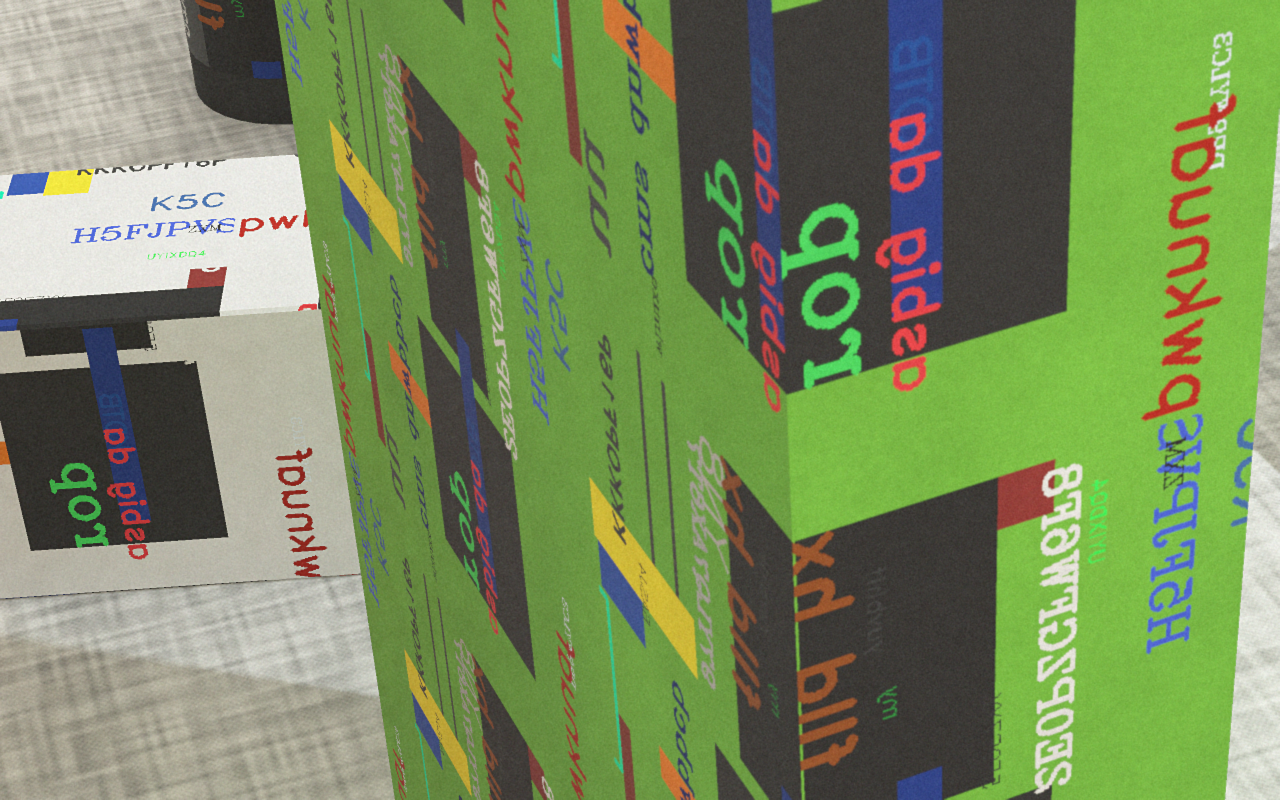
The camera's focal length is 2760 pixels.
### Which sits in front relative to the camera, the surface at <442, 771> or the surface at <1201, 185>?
The surface at <1201, 185>

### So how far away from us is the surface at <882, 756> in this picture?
30.9 centimetres

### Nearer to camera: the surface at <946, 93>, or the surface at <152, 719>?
The surface at <946, 93>

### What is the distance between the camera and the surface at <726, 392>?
29.4 centimetres

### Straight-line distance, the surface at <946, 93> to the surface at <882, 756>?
8.2 centimetres

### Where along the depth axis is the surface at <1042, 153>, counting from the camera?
27.4 centimetres

